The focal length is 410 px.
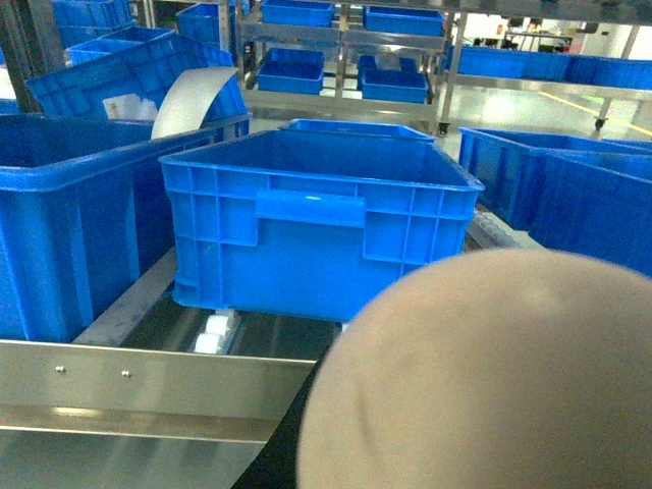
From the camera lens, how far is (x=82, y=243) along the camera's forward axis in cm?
36.0

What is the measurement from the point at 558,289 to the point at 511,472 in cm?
3.6

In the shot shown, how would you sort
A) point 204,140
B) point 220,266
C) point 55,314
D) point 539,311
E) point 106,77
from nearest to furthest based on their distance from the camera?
point 539,311 < point 55,314 < point 220,266 < point 204,140 < point 106,77

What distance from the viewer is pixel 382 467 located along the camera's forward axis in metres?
0.07

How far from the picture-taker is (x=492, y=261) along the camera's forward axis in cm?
9.2

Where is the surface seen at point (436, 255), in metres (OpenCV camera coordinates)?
(0.099, 0.001, 0.408)

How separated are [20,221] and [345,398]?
13.70 inches

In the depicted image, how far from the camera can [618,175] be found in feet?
1.91

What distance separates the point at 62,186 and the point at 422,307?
34.7 centimetres

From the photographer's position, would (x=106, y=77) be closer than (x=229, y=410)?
No

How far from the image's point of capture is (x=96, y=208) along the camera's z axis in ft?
1.25

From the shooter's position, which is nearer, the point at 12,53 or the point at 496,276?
the point at 496,276

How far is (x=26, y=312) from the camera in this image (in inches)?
13.76

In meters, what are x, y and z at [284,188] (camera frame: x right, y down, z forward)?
(-0.050, -0.062, 0.393)

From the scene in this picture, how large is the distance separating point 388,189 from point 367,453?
32.6 centimetres

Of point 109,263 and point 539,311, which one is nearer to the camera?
point 539,311

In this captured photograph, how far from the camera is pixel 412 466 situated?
6.9 centimetres

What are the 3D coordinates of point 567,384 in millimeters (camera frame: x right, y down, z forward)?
(38, 21, 66)

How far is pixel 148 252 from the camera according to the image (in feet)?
1.64

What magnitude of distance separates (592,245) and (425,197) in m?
0.41

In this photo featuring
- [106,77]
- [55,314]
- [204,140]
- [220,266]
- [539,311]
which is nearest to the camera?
[539,311]

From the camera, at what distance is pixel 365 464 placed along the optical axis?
0.247 ft

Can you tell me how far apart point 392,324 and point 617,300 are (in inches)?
1.71
